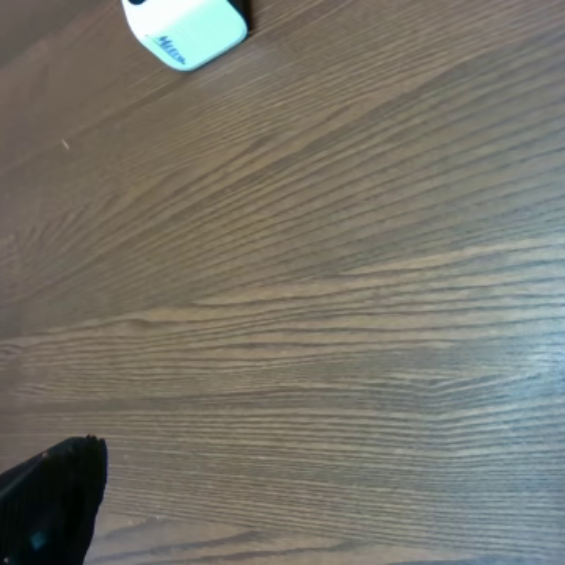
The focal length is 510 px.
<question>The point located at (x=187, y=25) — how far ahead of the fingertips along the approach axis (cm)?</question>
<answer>38.3cm</answer>
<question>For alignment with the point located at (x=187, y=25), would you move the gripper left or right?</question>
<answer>left</answer>
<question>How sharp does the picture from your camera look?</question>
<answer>Slightly soft and grainy</answer>
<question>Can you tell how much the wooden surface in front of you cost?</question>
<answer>No, I can't tell its price from a photo.</answer>
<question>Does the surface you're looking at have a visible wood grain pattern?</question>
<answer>Yes, it does</answer>
